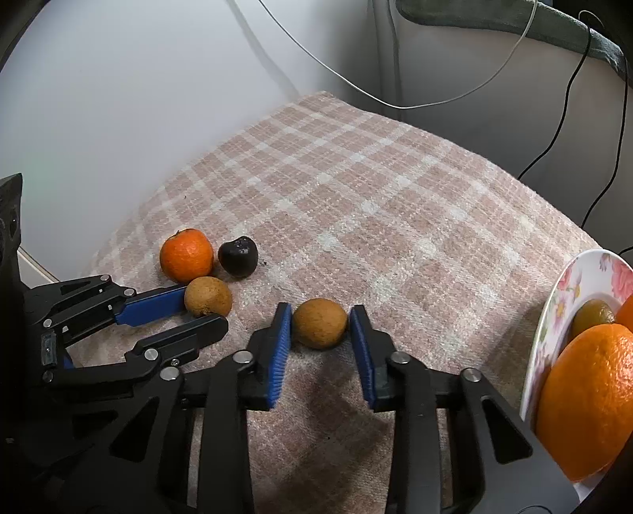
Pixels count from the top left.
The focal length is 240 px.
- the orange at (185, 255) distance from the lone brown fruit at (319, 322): 9.1cm
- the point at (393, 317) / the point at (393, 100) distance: 41.4cm
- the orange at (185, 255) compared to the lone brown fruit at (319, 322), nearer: The lone brown fruit
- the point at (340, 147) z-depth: 21.2cm
